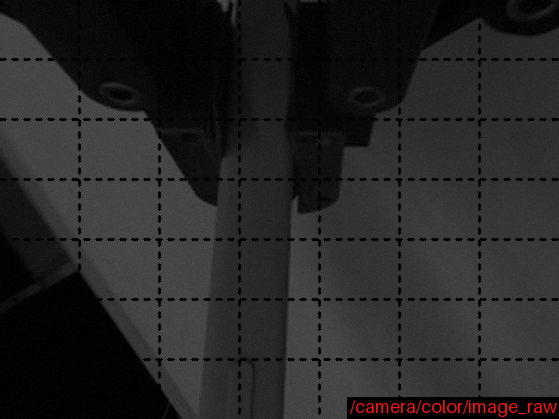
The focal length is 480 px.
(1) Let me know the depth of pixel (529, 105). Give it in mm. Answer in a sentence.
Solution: Relative to the camera, pixel (529, 105) sits at a depth of 125 mm.
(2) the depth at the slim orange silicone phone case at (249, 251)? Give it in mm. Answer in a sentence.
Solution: In this image, the depth of the slim orange silicone phone case at (249, 251) is roughly 79 mm.
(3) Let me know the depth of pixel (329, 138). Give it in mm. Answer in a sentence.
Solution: From the look of it, pixel (329, 138) is 76 mm from the camera.
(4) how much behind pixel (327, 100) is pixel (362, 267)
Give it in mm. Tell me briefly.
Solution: The range offset of pixel (362, 267) beyond pixel (327, 100) is 119 mm.
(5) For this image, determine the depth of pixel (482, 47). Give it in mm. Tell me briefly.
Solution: Along the camera's viewing axis, pixel (482, 47) is 126 mm out.
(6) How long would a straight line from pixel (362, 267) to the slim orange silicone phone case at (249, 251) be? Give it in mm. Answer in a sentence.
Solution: The actual distance between pixel (362, 267) and the slim orange silicone phone case at (249, 251) is close to 122 mm.
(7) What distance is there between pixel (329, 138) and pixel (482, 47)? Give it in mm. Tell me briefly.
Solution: Pixel (329, 138) and pixel (482, 47) sit about 77 mm from each other.
